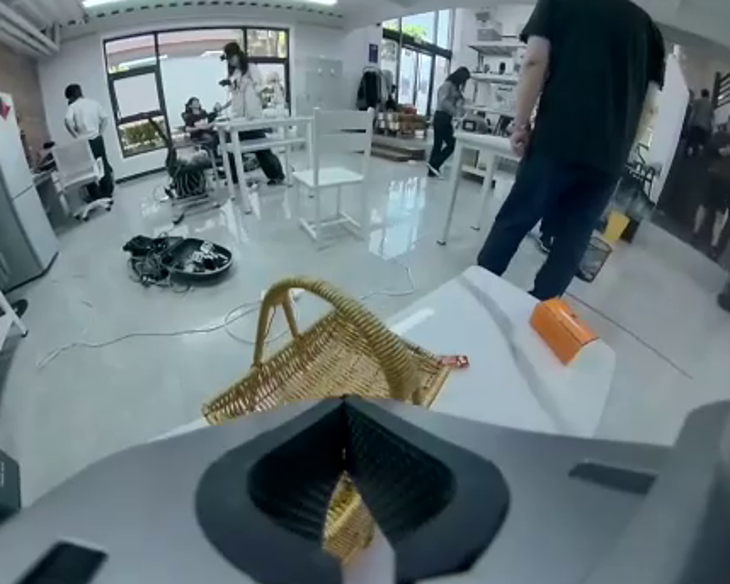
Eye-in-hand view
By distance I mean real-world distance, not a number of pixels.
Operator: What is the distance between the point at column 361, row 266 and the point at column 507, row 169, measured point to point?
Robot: Approx. 10.6 feet
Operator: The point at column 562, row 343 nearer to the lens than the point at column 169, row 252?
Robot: Yes
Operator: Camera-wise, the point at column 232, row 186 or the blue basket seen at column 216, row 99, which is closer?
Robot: Not in the image
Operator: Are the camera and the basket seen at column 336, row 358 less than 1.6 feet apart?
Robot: Yes
